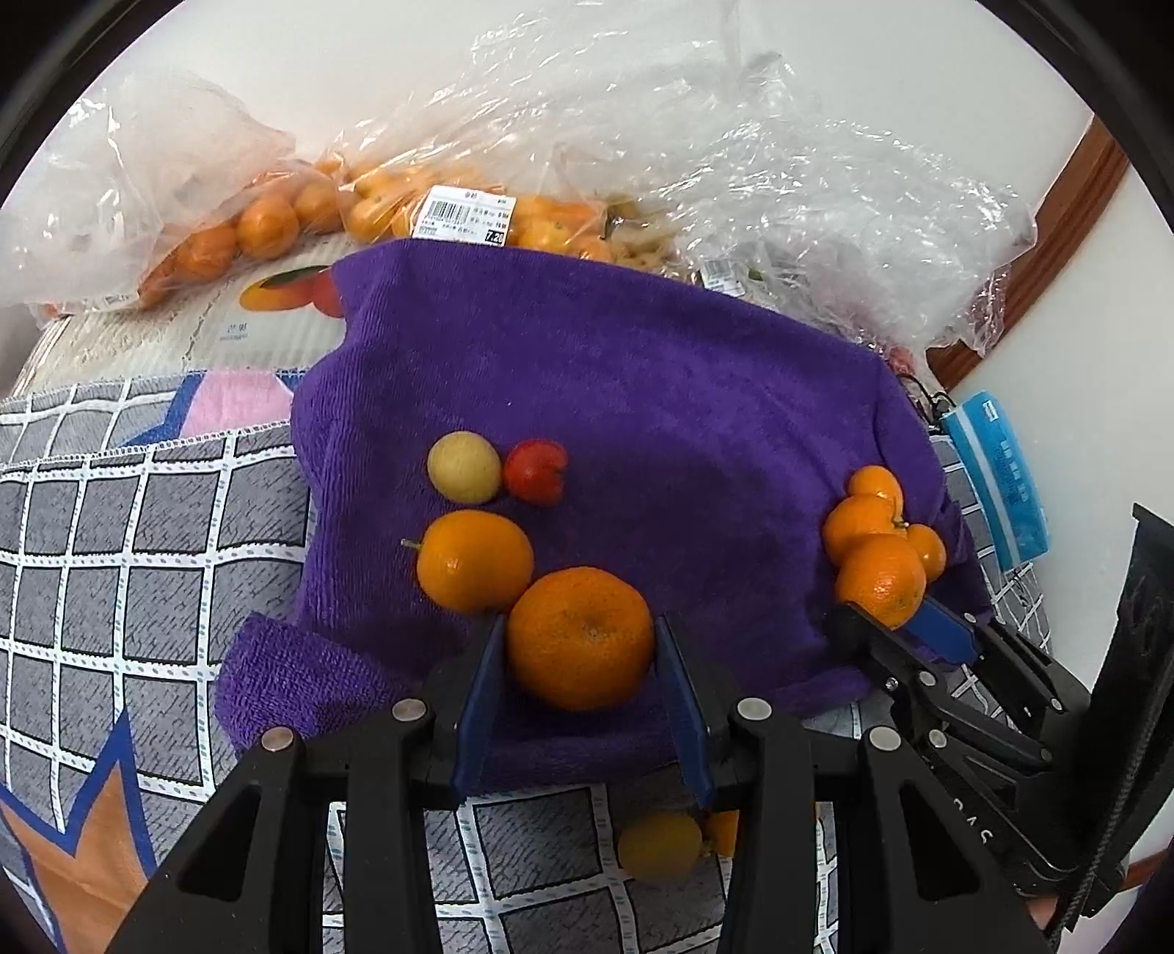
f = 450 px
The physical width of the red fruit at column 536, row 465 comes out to 1.9 cm.
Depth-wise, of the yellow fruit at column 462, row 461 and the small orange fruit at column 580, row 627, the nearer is the small orange fruit.
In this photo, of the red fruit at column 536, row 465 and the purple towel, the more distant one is the purple towel.
